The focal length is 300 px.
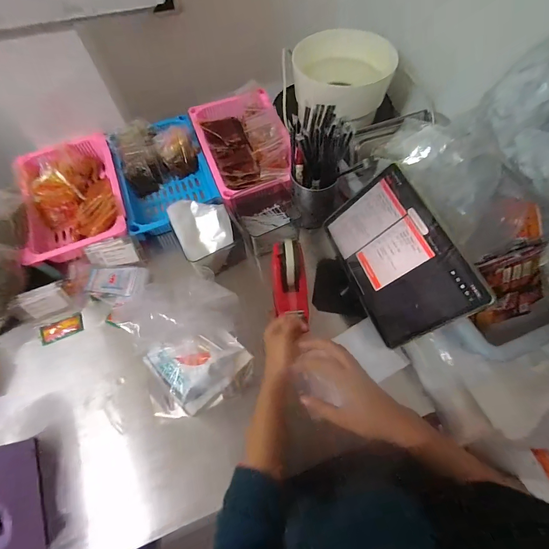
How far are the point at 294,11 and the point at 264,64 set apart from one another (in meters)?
0.125

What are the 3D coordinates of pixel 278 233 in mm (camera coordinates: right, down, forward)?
(9, -86, 641)

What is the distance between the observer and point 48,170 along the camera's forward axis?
2.180 ft

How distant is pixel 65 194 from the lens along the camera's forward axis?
0.661m

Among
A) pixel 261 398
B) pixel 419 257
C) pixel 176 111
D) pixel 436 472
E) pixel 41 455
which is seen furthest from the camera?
pixel 176 111

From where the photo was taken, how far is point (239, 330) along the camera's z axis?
673mm

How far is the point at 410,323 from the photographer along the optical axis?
456 millimetres

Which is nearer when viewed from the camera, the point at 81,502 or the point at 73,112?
the point at 81,502

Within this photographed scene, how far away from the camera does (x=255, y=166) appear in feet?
2.206

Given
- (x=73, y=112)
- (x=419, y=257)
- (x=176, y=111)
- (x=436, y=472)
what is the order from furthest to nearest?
(x=176, y=111) > (x=73, y=112) > (x=419, y=257) > (x=436, y=472)

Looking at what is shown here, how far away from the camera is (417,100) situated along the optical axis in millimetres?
736

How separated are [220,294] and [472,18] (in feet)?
2.519

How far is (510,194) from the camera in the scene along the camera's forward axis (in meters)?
0.534

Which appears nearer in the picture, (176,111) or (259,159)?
(259,159)

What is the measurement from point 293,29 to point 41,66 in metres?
0.546

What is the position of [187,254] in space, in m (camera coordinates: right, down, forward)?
(-0.163, -0.038, 0.567)

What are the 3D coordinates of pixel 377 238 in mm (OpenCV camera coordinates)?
(169, -60, 494)

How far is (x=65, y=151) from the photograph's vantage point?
0.682 m

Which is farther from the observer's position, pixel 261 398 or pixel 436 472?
pixel 261 398

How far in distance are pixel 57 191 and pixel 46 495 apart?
1.871 ft

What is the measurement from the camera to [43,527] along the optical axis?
17.48 inches

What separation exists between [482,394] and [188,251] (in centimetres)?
54.7

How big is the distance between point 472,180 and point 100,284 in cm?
67.9
